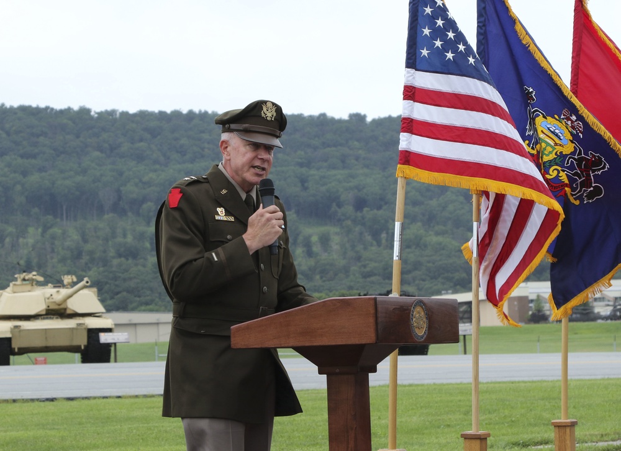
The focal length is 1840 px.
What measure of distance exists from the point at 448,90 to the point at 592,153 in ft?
7.51

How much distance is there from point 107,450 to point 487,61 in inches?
175

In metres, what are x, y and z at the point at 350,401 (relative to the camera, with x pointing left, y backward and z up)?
(-0.13, -6.14, -0.59)

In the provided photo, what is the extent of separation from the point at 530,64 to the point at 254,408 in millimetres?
6905

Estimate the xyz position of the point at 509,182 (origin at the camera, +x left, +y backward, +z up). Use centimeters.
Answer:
(-121, -1124, 26)

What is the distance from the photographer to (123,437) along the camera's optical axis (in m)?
16.4

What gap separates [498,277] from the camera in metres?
12.3

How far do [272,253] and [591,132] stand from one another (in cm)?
677

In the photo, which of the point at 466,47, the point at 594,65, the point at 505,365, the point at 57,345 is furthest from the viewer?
the point at 57,345

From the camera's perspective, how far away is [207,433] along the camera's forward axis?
6.63m

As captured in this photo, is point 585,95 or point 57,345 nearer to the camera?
point 585,95

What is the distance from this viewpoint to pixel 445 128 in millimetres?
11186

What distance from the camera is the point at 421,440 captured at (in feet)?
50.7

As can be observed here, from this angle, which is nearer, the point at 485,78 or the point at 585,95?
the point at 485,78

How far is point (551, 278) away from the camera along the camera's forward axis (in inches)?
530

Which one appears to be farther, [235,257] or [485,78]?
[485,78]

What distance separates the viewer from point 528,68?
13229 mm

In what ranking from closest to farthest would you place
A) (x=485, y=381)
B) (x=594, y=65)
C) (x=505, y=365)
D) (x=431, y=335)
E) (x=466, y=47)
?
(x=431, y=335) < (x=466, y=47) < (x=594, y=65) < (x=485, y=381) < (x=505, y=365)

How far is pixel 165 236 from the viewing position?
265 inches

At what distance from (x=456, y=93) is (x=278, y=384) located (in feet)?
15.0

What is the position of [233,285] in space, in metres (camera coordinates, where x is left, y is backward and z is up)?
(0.29, -6.90, -0.22)

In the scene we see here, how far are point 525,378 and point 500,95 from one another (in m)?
17.9

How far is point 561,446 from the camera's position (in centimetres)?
1244
